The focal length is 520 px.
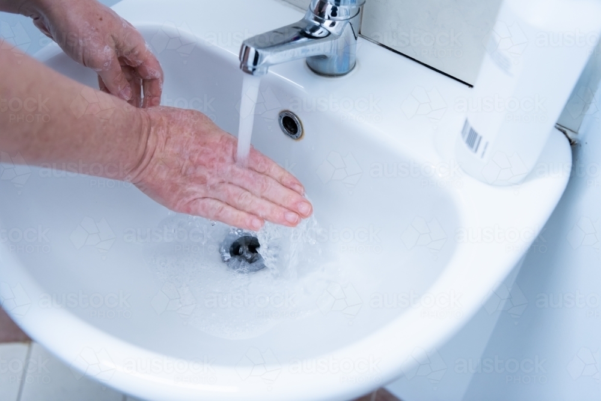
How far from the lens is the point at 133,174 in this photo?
0.46 meters

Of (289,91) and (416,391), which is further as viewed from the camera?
(416,391)

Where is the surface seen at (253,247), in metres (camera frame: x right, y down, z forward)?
(-0.05, 0.05, 0.58)

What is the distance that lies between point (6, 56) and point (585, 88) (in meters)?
0.44

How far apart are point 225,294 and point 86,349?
20cm

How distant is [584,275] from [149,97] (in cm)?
46

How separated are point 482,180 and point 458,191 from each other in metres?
0.02

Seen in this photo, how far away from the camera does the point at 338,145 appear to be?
503 millimetres

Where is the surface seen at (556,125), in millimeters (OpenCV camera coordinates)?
(226, -66, 457)

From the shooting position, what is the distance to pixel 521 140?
0.38 metres

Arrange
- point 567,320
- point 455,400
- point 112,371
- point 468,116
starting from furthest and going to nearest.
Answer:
point 455,400 > point 567,320 > point 468,116 > point 112,371

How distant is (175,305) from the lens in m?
0.50

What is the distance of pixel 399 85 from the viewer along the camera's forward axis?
51 centimetres

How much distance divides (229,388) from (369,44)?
1.24 feet

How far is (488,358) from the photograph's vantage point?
0.65 metres

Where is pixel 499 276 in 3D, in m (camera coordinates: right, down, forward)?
(0.14, 0.05, 0.37)

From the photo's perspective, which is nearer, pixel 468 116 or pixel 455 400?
pixel 468 116

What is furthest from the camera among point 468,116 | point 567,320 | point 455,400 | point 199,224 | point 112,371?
point 455,400

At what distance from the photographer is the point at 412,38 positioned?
514 millimetres

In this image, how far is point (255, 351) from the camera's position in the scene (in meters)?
0.45

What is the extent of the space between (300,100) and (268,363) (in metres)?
0.25

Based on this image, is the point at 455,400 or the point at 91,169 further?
the point at 455,400

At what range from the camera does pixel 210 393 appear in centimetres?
32
